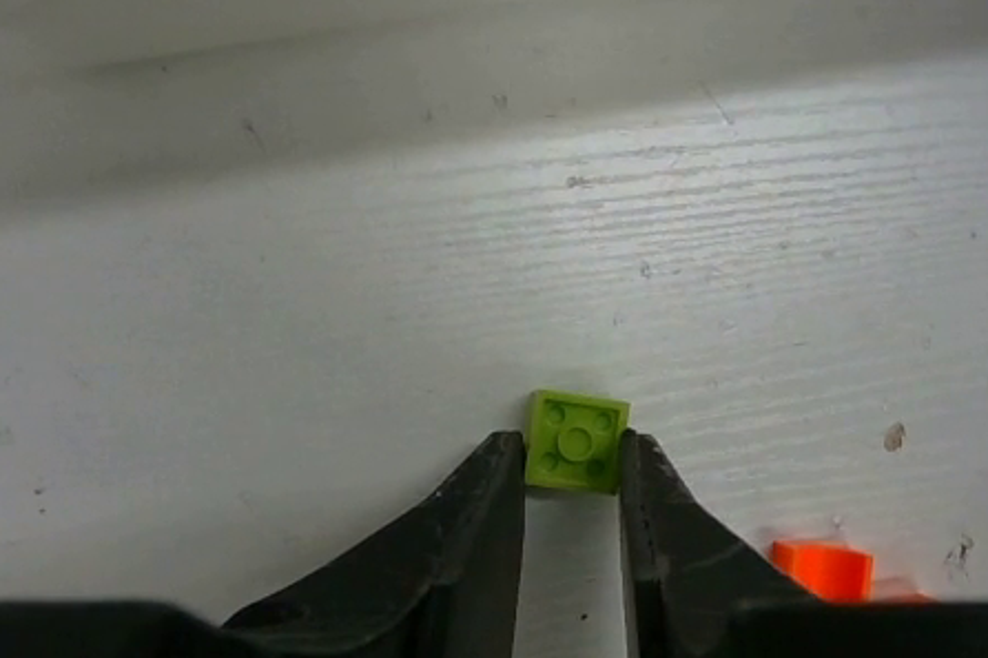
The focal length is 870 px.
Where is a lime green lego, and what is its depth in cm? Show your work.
Location: (577, 433)
Edge pixels: (571, 488), (582, 398)
Size in pixels = √((582 − 571)² + (488 − 398)²) = 91 px
Physical size ≈ 1.6 cm
Distance = focal length × physical size / size in pixels = 870 × 1.6 / 91 = 15.3 cm
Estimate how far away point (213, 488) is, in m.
0.145
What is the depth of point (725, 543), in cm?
9.5
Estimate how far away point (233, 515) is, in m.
0.145
